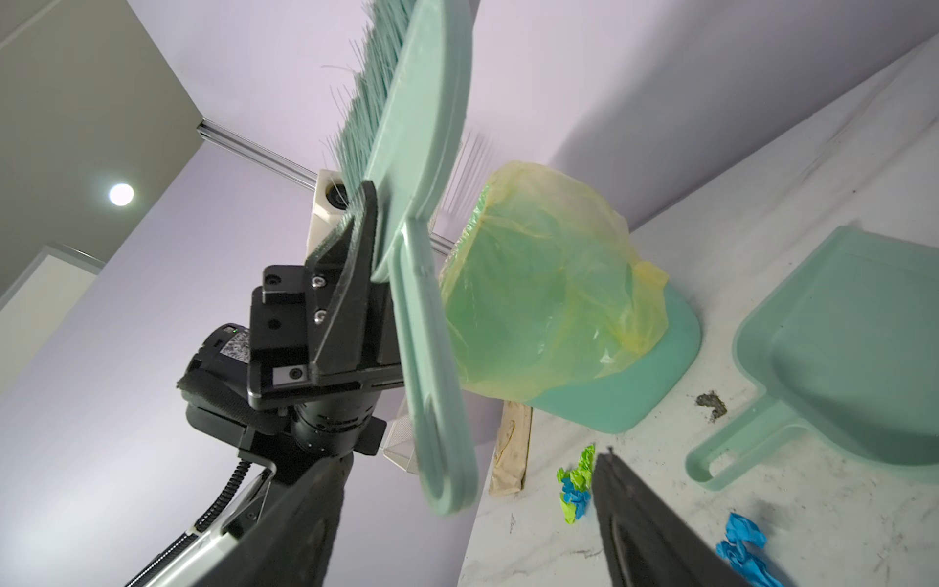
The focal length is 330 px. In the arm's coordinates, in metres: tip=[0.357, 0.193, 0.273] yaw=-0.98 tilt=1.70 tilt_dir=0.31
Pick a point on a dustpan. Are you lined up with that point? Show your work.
Dustpan: at (836, 347)
Spot straight below the gripper: (460, 472)
Offset right in the picture: about 0.104 m
Offset up in the picture: about 0.141 m
Picture right, in the arm's axes = (cos(yaw), sin(yaw)) = (cos(-0.98), sin(-0.98)) = (0.557, -0.830)
Picture up, in the arm's axes = (-sin(yaw), cos(yaw)) = (0.830, 0.557)
Move = offset right * picture right + offset up * picture up = 0.104 * (0.557, -0.830) + 0.141 * (0.830, 0.557) = (0.175, -0.008) m
New position = tip + move = (0.357, 0.193) + (0.175, -0.008) = (0.532, 0.185) m
Length of the move = sqrt(0.175^2 + (-0.008)^2) = 0.175 m
Lined up (within 0.02 m)? 0.175 >= 0.02, so no
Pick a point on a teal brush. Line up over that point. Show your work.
Teal brush: at (396, 145)
Spot straight below the gripper: (460, 472)
Offset right in the picture: about 0.073 m (as if seen from straight overhead; perspective puts the point's pixel left of the landing spot)
Offset up in the picture: about 0.043 m
Picture right, in the arm's axes = (cos(yaw), sin(yaw)) = (cos(-0.98), sin(-0.98)) = (0.557, -0.830)
Picture up, in the arm's axes = (-sin(yaw), cos(yaw)) = (0.830, 0.557)
Move = offset right * picture right + offset up * picture up = 0.073 * (0.557, -0.830) + 0.043 * (0.830, 0.557) = (0.076, -0.037) m
New position = tip + move = (0.357, 0.193) + (0.076, -0.037) = (0.433, 0.156) m
Length of the move = sqrt(0.076^2 + (-0.037)^2) = 0.085 m
Lined up to begin with (within 0.02 m)? 0.085 >= 0.02, so no
